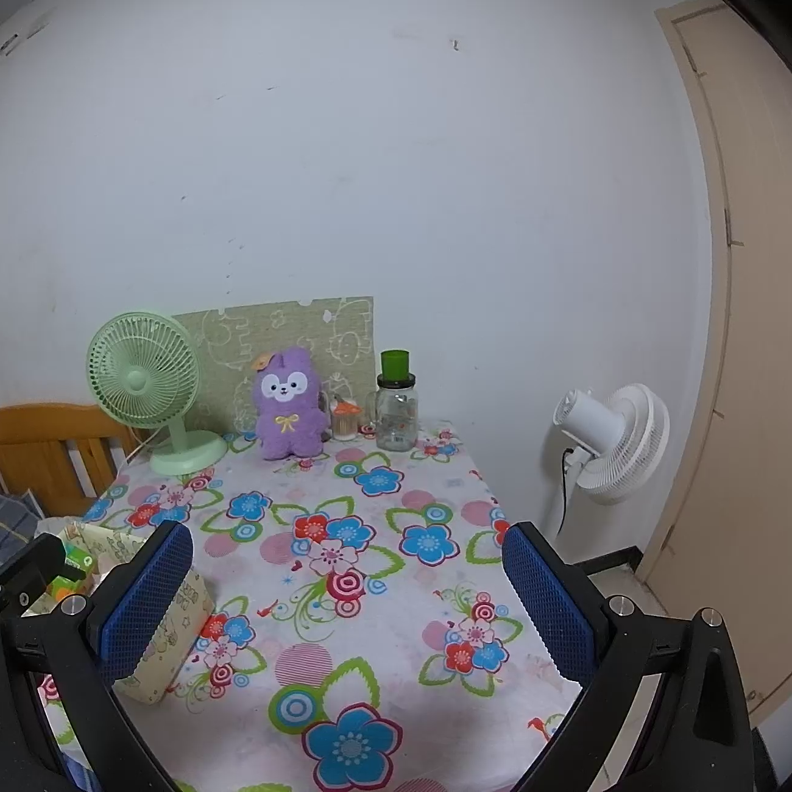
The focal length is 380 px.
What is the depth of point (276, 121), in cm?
59.6
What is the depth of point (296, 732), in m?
0.247
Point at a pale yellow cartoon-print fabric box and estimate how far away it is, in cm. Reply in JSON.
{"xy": [191, 606], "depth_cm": 34.3}
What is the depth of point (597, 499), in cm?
69.8
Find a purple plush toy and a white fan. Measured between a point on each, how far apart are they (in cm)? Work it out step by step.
Purple plush toy: pixel (293, 424), depth ~ 71.6 cm
White fan: pixel (621, 435), depth ~ 66.1 cm
Offset in the image plane ~ 70.7 cm
Depth offset = 71.6 - 66.1 = 5.5 cm
Straight-line distance = sqrt(offset in the image plane**2 + depth offset**2) = sqrt(70.7**2 + 5.5**2) = 70.9 cm
